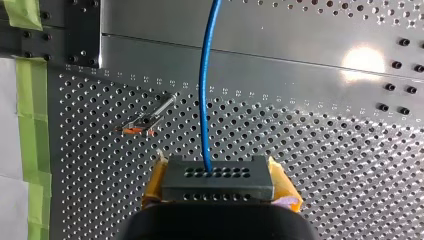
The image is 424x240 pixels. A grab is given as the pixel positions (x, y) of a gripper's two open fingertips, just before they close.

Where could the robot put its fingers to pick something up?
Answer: [[142, 135], [143, 111]]

